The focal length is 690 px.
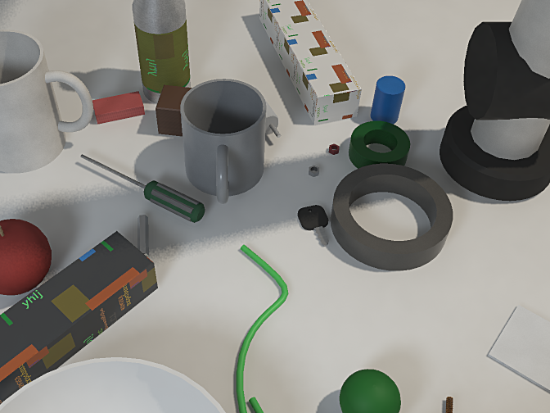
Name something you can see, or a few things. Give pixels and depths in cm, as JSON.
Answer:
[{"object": "box", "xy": [44, 327], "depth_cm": 49.9}, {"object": "mug", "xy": [235, 149], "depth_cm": 59.4}, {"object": "screwdriver", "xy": [164, 197], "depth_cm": 61.1}]

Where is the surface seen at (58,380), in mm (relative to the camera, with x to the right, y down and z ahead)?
(-144, 116, 453)

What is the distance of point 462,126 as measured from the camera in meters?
0.660

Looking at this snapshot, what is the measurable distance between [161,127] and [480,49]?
30.4 centimetres

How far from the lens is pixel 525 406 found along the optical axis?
51.7 cm

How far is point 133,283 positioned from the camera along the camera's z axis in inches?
21.06

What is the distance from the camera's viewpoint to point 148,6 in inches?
24.97

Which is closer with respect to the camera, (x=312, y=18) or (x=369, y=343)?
(x=369, y=343)

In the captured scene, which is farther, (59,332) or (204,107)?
(204,107)

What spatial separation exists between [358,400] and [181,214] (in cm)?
23.1

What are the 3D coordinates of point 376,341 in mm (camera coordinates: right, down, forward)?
(79, 106, 547)

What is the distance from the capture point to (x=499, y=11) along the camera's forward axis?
0.847 metres

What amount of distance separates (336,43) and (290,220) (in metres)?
0.271

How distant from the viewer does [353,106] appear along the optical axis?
2.302ft

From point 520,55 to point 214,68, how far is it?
0.333 metres

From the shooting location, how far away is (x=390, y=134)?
0.676m

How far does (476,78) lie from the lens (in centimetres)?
60.1
